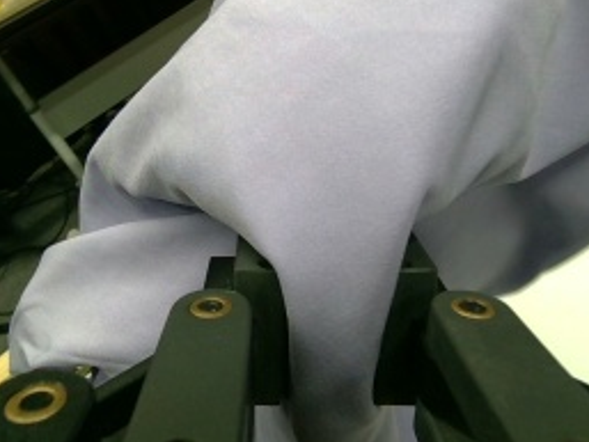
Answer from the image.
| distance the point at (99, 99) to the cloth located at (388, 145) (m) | 1.717 |
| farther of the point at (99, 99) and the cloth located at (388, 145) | point at (99, 99) |
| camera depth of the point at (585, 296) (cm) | 33.8 |
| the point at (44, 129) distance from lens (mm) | 1523 |
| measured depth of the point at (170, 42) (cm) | 168.7 |
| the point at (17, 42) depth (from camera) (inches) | 40.8 |
